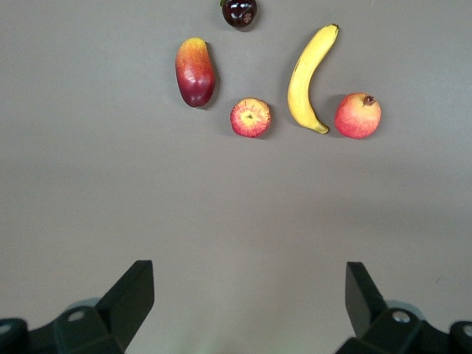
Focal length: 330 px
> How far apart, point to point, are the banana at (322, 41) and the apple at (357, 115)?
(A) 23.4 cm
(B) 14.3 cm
(B) 14.3 cm
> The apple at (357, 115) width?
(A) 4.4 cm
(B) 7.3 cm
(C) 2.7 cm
(B) 7.3 cm
